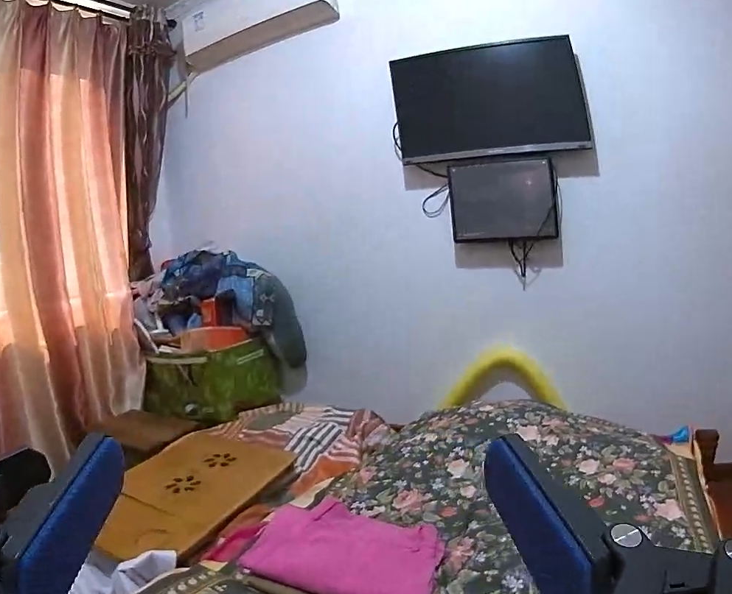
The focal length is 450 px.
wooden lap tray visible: Y
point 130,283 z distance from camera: 2.01 meters
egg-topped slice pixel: not in this picture
